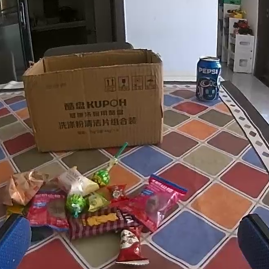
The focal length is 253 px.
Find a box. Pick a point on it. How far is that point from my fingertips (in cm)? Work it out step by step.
Where the fingertips would meet: pixel (136, 209), depth ≈ 12.9 cm
Box: pixel (96, 108), depth ≈ 41.0 cm
Ahead = object depth − fingertip depth = 41.0 − 12.9 = 28.1 cm
Right of the fingertips ≈ -6.3 cm
Down from the fingertips ≈ -8.8 cm
Straight-line distance = √(ahead² + right² + down²) = √(28.1² + (-6.3)² + (-8.8)²) = 30.1 cm
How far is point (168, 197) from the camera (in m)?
0.311
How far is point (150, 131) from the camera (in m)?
0.440
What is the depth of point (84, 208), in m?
0.320
